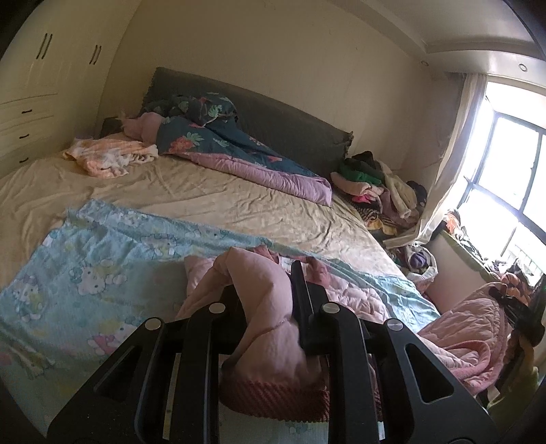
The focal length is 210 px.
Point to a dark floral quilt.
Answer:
[232,143]

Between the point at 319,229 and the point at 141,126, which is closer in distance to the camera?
the point at 319,229

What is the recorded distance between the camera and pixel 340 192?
196.3cm

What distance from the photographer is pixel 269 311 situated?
2.99 inches

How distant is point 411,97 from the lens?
203.5 centimetres

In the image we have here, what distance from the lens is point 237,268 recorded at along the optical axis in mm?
101

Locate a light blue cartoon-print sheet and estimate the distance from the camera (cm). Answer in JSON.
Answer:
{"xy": [96, 273], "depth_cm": 30.7}

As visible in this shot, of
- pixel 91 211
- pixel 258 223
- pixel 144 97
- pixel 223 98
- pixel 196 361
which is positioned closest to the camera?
pixel 196 361

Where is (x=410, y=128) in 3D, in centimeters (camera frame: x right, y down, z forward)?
(187.9, -121.9, 222.3)

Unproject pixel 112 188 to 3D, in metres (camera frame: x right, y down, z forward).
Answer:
(-0.587, -0.108, 0.601)

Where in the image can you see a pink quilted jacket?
(355, 294)

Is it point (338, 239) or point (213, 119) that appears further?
point (213, 119)

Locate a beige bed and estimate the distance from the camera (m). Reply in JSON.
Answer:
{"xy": [205, 195], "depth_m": 0.857}

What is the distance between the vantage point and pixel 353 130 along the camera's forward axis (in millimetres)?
2166

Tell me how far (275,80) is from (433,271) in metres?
2.38

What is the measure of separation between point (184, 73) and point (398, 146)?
269.4 centimetres

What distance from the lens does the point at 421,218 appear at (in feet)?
5.33

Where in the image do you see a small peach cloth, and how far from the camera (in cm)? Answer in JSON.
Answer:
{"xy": [109, 154], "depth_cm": 71.3}

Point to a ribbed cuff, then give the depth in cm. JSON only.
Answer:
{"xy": [273, 396], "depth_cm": 5.3}

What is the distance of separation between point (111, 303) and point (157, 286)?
110mm

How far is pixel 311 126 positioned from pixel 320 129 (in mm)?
111

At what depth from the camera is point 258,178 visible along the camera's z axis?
1.25 meters

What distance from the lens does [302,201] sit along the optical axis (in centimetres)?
129.2
